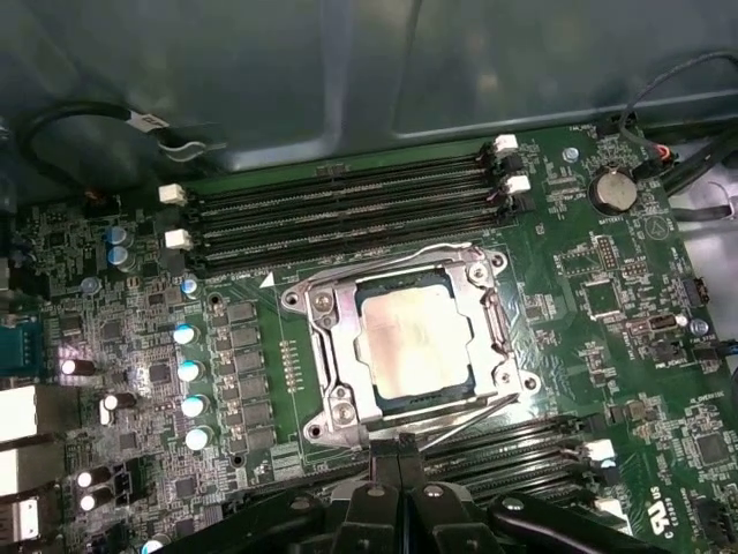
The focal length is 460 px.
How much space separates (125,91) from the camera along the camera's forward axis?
15.1cm

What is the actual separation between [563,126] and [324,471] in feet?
0.656

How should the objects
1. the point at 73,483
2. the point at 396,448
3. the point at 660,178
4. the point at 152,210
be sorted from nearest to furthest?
1. the point at 396,448
2. the point at 73,483
3. the point at 152,210
4. the point at 660,178

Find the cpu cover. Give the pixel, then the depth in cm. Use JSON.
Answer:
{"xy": [326, 346], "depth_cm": 19.0}

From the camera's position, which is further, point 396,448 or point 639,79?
point 639,79

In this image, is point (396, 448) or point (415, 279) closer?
point (396, 448)

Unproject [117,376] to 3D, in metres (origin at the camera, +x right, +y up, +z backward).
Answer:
(-0.101, -0.038, -0.183)

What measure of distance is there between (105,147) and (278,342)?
10.1 cm

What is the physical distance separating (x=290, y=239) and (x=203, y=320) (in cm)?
5.0

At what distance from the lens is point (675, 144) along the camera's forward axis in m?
0.250

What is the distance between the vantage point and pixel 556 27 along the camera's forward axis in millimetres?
160

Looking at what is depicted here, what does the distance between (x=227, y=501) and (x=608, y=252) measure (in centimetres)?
19.9

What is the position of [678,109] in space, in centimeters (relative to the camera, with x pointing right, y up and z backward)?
(16.5, 9.1, -24.0)

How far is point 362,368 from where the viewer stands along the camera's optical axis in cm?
18.7

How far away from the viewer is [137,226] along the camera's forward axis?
0.199 metres

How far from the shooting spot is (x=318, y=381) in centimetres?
19.1

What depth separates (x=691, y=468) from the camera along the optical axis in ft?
0.644

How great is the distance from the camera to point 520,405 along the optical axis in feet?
0.639
